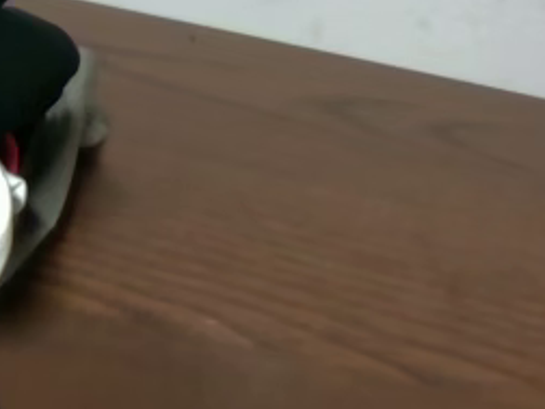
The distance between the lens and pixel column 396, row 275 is 15.1 in.
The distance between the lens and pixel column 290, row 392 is 12.3 in.
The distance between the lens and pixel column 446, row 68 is 23.7 in.
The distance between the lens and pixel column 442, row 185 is 18.3 in.
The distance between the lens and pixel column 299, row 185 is 17.5 in.
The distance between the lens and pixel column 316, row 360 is 12.9 in.
